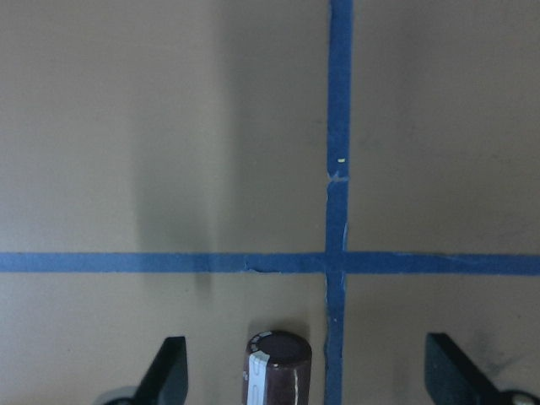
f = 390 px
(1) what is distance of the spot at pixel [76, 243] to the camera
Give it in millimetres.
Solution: 183 millimetres
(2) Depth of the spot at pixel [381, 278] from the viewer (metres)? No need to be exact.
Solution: 0.18 metres
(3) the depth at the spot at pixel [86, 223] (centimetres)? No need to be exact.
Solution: 18 centimetres
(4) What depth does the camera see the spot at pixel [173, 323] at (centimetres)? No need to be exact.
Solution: 19 centimetres
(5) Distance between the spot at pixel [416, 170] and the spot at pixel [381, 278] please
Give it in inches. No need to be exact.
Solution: 2 inches
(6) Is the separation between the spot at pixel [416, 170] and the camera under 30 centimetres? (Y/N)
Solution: Y
